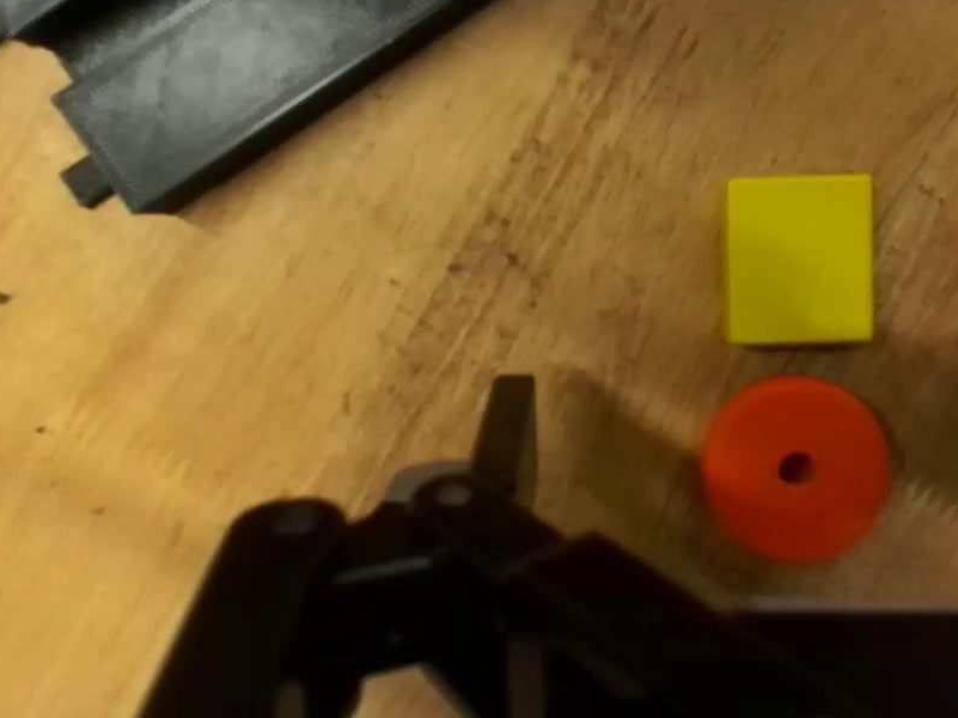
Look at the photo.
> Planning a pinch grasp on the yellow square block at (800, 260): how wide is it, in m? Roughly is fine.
The breadth of the yellow square block at (800, 260) is about 0.03 m.
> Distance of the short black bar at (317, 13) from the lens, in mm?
The camera sees the short black bar at (317, 13) at a depth of 156 mm.
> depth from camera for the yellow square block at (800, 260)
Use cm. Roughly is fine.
The depth of the yellow square block at (800, 260) is 17 cm.
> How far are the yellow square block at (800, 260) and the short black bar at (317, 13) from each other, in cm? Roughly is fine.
The Euclidean distance from the yellow square block at (800, 260) to the short black bar at (317, 13) measures 10 cm.
